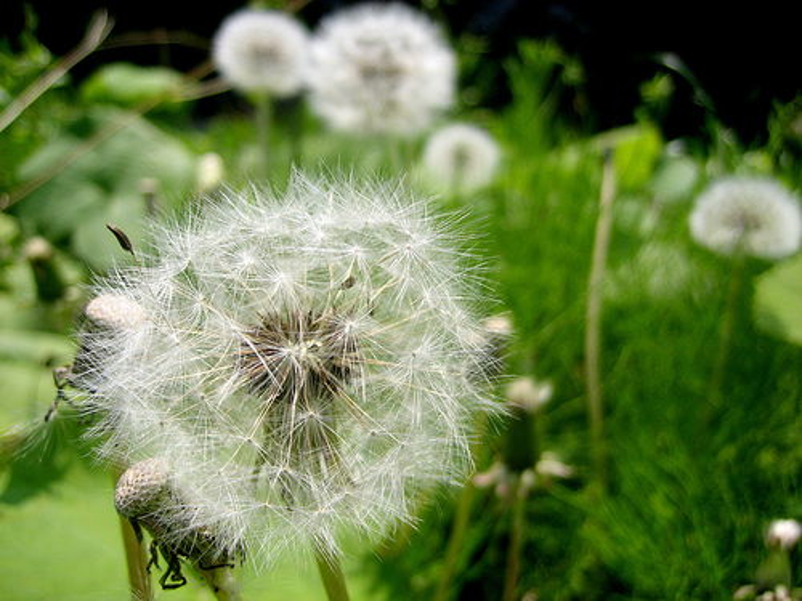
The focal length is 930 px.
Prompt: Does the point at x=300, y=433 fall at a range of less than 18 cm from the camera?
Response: yes

